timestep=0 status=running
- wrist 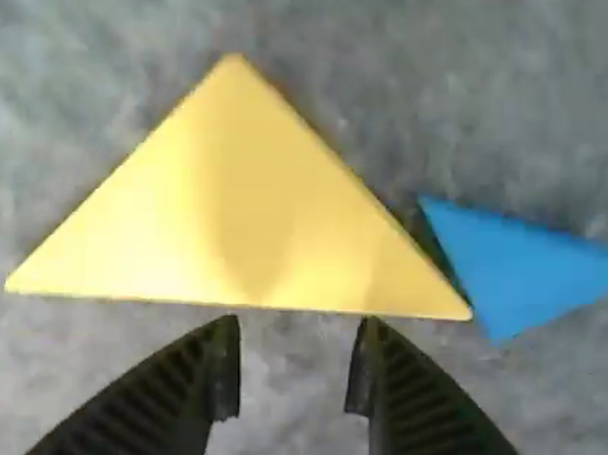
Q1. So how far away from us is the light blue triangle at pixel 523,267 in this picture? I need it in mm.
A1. about 132mm

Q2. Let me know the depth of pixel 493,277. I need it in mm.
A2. about 133mm

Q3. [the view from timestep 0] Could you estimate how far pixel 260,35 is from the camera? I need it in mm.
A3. about 123mm

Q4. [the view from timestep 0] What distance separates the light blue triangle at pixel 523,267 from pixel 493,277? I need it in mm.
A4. about 6mm

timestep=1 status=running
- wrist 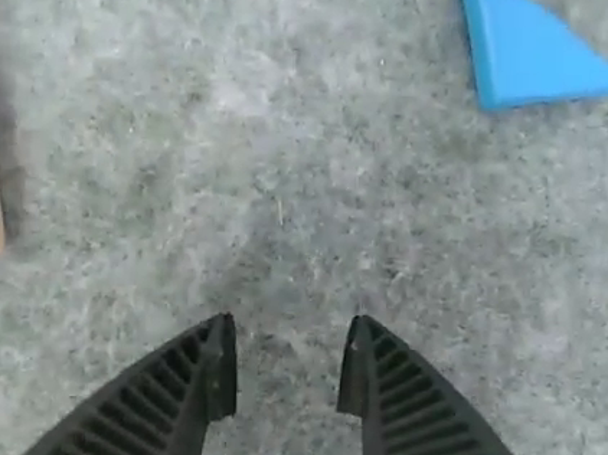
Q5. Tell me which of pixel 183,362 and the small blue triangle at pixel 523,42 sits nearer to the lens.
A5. pixel 183,362

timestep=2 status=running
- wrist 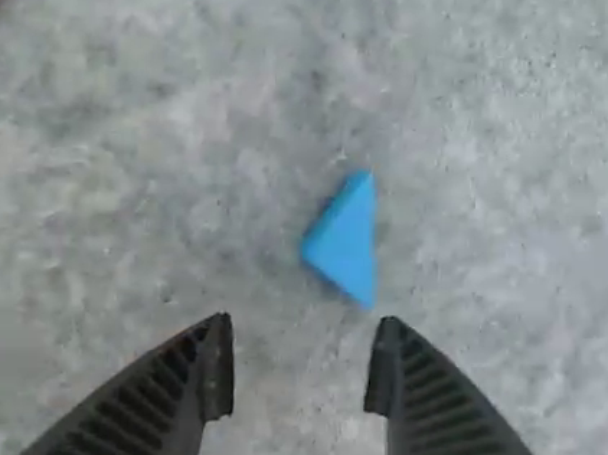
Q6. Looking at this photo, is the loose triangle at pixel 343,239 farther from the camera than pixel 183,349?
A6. yes

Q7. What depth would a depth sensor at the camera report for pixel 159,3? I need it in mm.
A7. about 172mm

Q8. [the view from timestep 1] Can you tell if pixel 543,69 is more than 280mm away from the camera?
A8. no

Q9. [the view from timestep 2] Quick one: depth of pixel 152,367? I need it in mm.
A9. about 109mm

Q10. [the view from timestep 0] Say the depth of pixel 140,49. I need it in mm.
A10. about 124mm

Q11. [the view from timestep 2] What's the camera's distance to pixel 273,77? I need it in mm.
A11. about 196mm

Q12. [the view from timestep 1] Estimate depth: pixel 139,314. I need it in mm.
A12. about 137mm

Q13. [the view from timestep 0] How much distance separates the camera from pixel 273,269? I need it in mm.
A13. about 131mm

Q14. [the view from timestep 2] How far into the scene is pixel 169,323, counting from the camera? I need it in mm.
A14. about 195mm

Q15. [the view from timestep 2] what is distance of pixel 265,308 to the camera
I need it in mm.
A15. about 213mm

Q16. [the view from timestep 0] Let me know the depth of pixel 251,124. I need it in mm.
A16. about 121mm

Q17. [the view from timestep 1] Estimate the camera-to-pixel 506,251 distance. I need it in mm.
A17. about 154mm

